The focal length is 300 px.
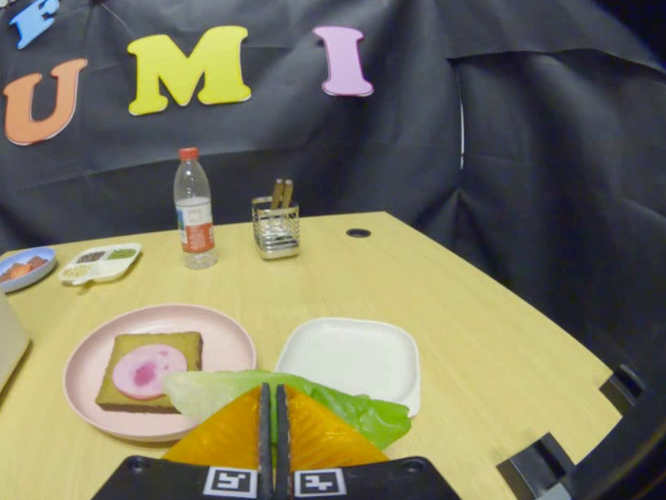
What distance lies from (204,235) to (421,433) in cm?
45.6

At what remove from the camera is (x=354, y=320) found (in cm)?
35.3

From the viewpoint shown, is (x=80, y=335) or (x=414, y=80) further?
(x=414, y=80)

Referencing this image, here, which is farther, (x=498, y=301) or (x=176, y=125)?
(x=176, y=125)

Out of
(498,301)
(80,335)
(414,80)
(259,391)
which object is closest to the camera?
(259,391)

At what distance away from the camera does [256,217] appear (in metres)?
0.54

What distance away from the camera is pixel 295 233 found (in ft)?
1.80

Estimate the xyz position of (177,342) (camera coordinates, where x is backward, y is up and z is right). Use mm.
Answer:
(-273, -112, -161)

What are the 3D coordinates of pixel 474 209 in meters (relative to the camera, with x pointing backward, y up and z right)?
(-0.951, 0.161, 0.494)

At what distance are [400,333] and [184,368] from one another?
0.24 m

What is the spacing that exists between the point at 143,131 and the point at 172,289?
583mm

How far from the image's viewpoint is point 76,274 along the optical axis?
1.285ft

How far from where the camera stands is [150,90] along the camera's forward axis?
61.5 centimetres

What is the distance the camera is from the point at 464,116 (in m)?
0.89

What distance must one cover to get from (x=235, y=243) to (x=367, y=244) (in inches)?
10.96

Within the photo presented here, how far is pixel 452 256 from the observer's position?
1.908 feet

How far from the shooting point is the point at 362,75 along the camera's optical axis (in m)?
0.80

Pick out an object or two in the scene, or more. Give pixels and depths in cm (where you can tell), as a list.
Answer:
- pink plate [222, 341]: 30.4 cm
- white square tray [348, 355]: 30.9 cm
- small blue dish [23, 268]
- leafy greens [334, 402]
- water bottle [194, 213]
- wooden table [484, 336]: 33.9 cm
